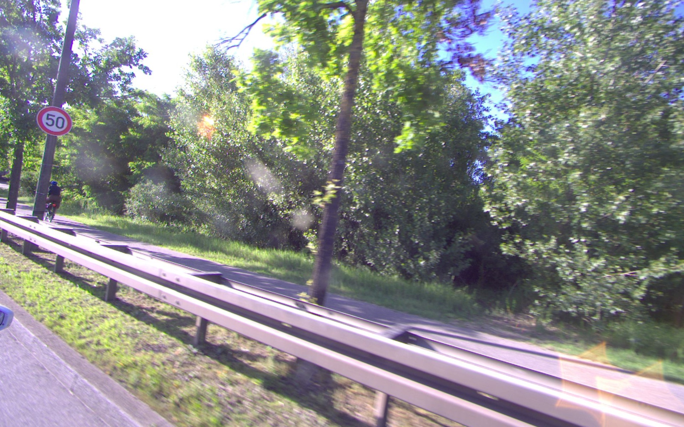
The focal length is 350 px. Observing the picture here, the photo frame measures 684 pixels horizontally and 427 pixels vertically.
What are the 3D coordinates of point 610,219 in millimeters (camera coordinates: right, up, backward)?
(4742, 73, -6246)

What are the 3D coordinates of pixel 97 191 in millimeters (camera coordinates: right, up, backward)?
(-19564, 2434, -27898)

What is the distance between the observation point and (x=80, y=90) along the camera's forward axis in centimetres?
990

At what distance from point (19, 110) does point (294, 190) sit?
26.6 feet

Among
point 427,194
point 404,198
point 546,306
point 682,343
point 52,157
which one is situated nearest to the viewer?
point 682,343

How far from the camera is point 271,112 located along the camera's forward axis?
3.81m

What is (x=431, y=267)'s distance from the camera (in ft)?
25.9

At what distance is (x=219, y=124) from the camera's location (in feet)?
41.1

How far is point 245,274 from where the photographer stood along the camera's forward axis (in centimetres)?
805

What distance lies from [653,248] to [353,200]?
5793mm

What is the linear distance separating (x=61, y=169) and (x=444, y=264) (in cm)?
2936

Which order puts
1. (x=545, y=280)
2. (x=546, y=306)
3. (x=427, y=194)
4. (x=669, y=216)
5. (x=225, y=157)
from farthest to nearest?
(x=225, y=157)
(x=427, y=194)
(x=545, y=280)
(x=546, y=306)
(x=669, y=216)

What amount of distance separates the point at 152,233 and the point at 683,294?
16061 mm

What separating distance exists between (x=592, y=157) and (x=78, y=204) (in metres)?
31.3

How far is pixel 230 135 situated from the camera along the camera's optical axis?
1162 cm

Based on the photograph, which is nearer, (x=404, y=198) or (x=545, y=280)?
(x=545, y=280)

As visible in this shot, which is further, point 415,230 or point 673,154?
point 415,230

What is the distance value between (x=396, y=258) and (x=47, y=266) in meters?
7.10

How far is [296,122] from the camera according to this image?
4.06 m

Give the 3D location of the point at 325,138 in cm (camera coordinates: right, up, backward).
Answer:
(-49, 220, -949)

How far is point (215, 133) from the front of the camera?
1463 centimetres

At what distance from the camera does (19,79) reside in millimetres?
9604

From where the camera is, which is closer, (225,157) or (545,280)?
(545,280)
